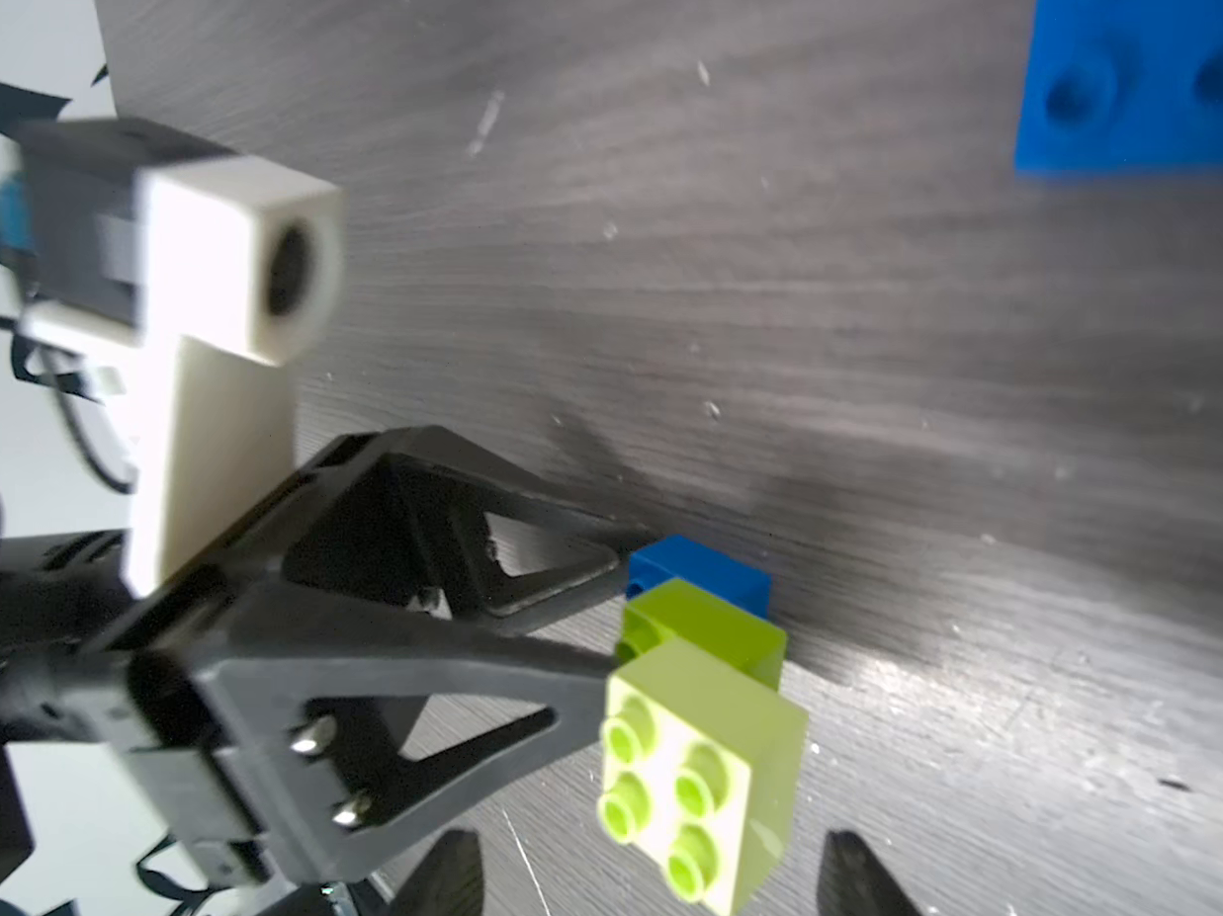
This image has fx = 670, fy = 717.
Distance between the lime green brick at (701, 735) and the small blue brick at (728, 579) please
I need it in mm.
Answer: 52
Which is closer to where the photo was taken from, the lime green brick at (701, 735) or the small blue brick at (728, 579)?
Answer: lime green brick
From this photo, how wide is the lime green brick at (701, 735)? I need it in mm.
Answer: 38
